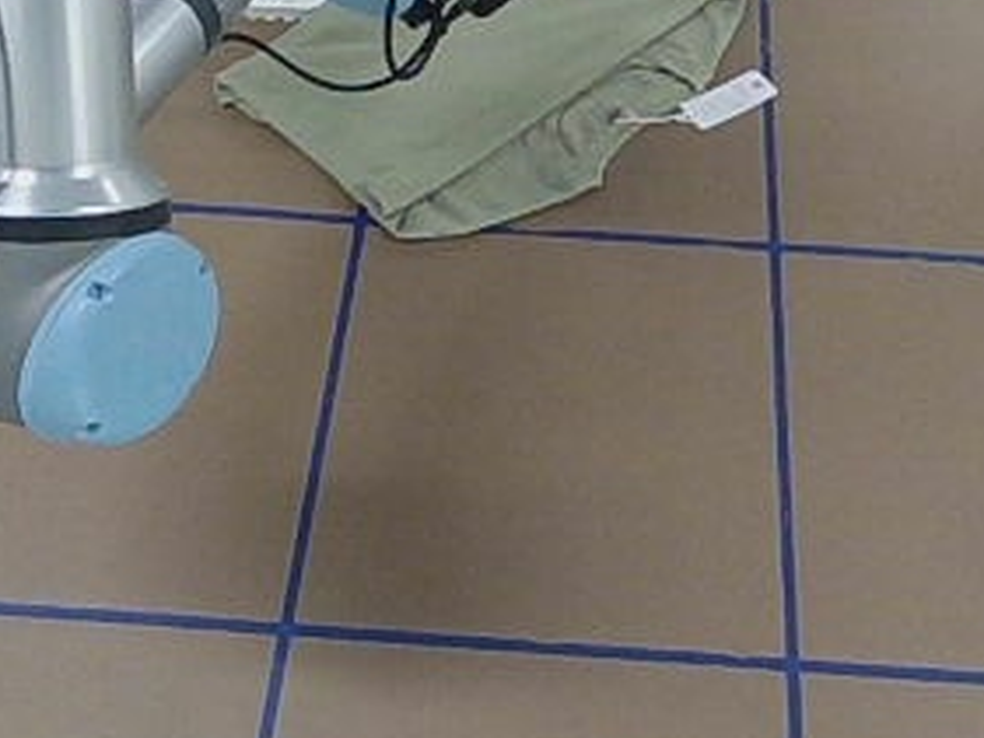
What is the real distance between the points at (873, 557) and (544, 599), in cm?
27.2
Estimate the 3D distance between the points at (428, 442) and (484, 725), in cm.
24.6
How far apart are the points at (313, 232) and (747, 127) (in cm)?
45.0
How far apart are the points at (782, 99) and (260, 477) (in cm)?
65.4
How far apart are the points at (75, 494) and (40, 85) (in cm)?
54.2
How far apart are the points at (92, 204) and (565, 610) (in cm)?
54.3
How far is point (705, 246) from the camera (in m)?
1.23
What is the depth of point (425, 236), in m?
1.23
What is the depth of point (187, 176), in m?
1.28
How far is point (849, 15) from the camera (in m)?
1.42
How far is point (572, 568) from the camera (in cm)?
105.5
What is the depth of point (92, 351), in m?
0.65
